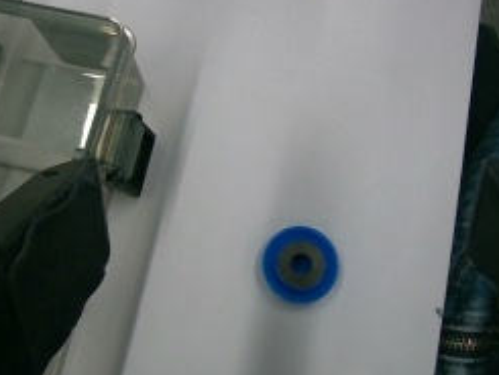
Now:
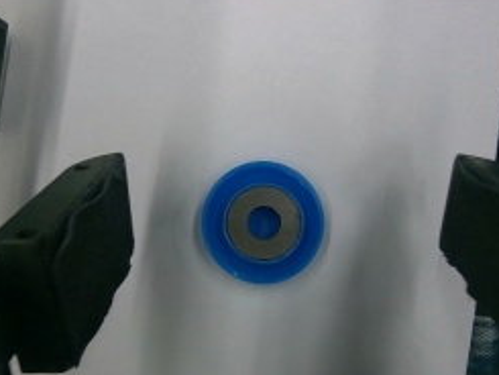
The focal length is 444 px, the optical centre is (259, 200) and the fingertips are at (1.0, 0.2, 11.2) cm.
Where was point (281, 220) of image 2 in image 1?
[312, 263]
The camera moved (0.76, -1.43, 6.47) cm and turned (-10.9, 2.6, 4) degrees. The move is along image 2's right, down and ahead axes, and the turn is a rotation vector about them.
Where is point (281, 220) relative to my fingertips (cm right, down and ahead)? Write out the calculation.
Same point in image 1: (312, 263)
Lens distortion: small
Corrected for the turn = (312, 263) rotated by (10.9, -2.6, -4) degrees = (293, 175)
Shift in y = 175 − 220 = -45 px
Pixels from centre = 175 − 200 = -25 px
Depth = (focal length × move down − pixels from centre × move ahead) / shift = (444 × (-1.43) − (-25) × 6.47) / (-45) = (-634.92 − (-161.75)) / (-45) = -473.17 / (-45) = 10.5 cm
Right of the camera = (x − centre x) × depth / focal length = (281 − 259) × 10.5 / 444 = 0.5 cm
Down from the camera = (y − centre y) × depth / focal length = (220 − 200) × 10.5 / 444 = 0.5 cm
From the fingertips = (right, down, depth) − fingertips = (0.5, 0.5, 10.5) − (1.0, 0.2, 11.2) = (-0.5, 0.3, -0.7) cm
Between the fingers? yes
